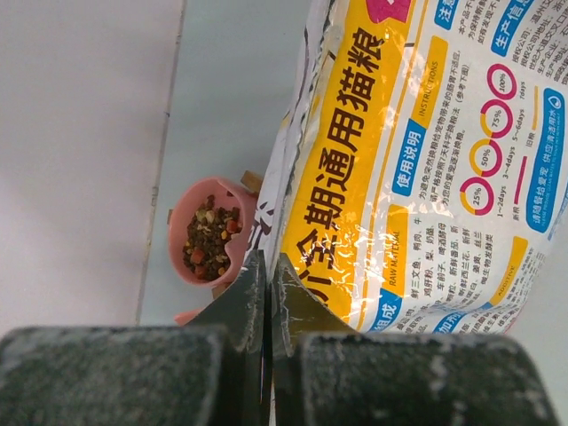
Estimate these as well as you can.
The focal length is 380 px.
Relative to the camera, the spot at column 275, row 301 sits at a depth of 97 mm.
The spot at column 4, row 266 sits 440 mm from the camera.
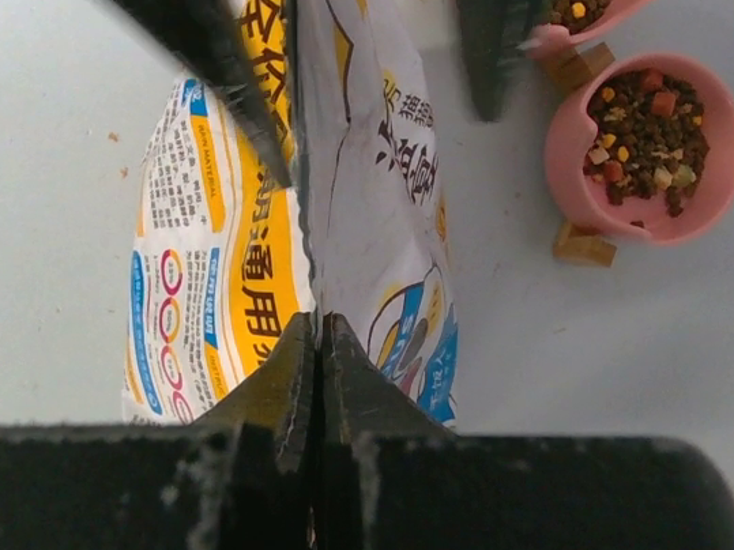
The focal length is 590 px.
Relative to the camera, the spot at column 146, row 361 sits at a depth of 239 mm.
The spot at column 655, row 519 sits 33 mm from the camera.
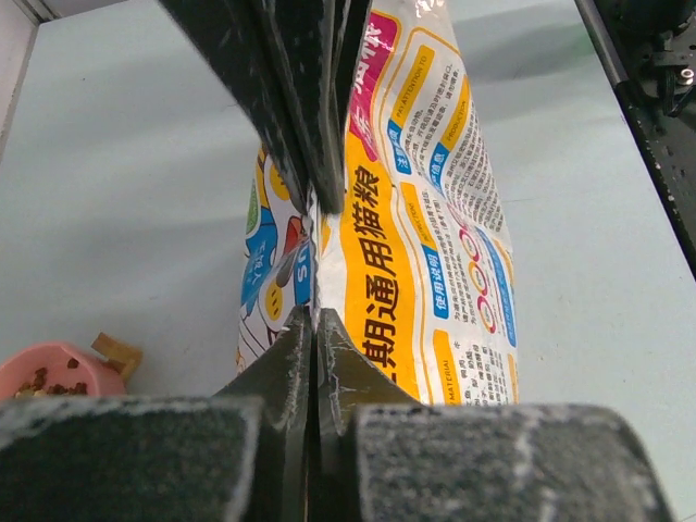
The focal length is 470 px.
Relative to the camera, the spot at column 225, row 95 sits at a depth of 548 mm.
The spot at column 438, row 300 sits 196 mm from the camera.
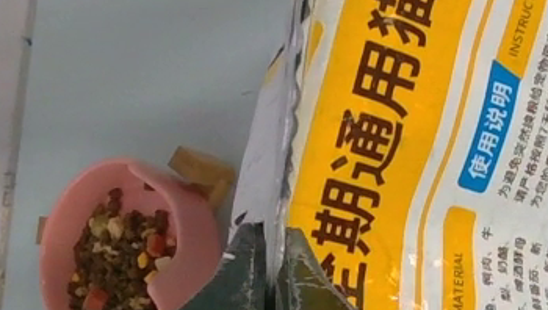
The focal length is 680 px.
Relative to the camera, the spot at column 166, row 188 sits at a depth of 413 mm.
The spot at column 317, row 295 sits 102 mm from the camera.
